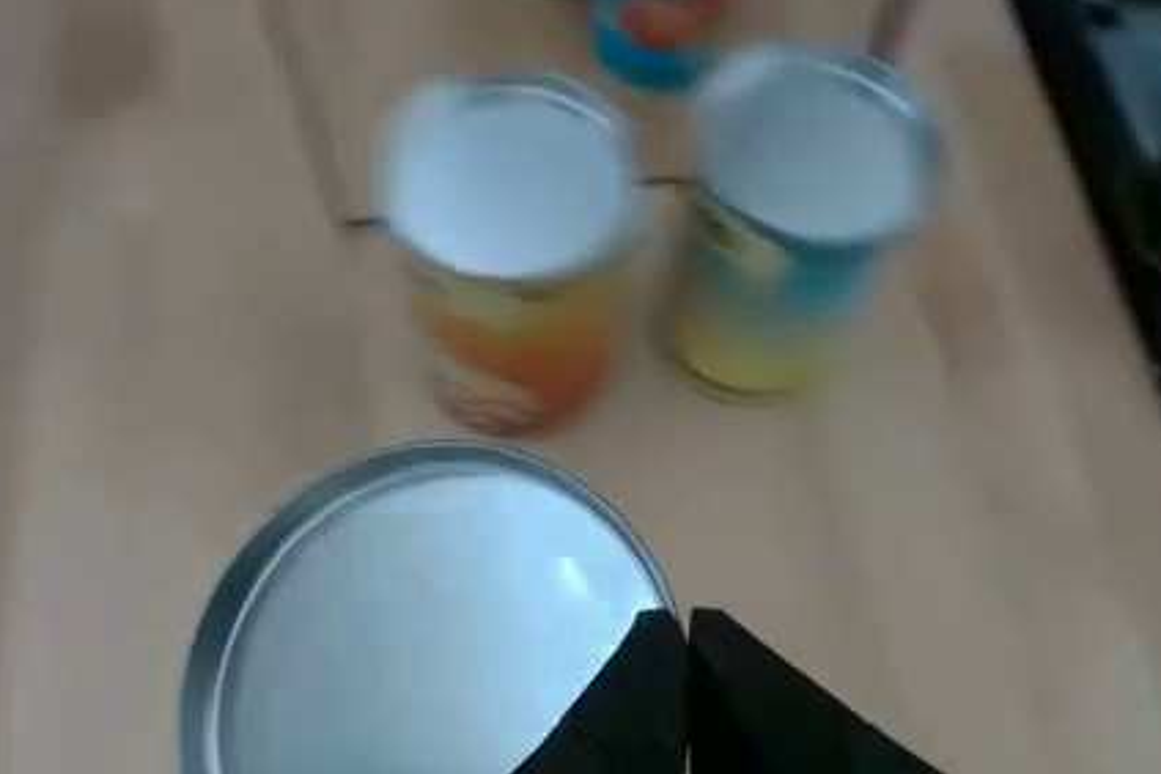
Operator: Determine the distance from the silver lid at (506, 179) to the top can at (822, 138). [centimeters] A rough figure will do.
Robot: Roughly 9 centimeters in a straight line.
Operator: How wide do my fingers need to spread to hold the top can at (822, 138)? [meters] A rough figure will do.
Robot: About 0.07 meters.
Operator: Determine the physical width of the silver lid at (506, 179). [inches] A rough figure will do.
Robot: My estimate is 3 inches.
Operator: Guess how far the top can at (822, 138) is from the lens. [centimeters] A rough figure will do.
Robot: Its depth is about 24 centimeters.
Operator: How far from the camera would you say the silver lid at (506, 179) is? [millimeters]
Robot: Looks like 230 millimeters.
